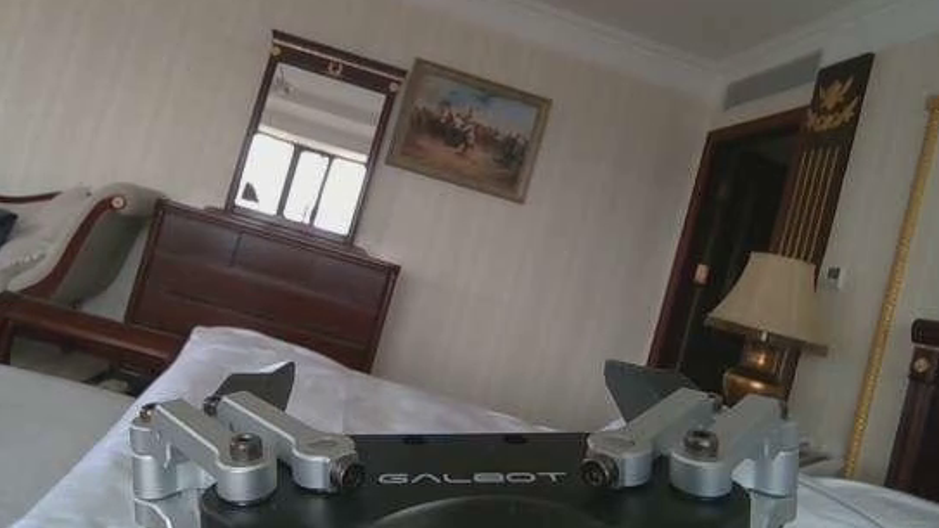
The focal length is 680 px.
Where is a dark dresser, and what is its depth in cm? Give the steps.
Location: (217, 269)
Edge pixels: (143, 259), (385, 320)
Size in the image = sqrt((385 - 143)**2 + (320 - 259)**2) = 250 px
Physical size ~ 113.6 cm
Depth = focal length * physical size / size in the image = 680 * 113.6 / 250 = 309.0 cm
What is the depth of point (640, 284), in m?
3.893
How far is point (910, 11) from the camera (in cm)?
267.1
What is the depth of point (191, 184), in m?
3.574
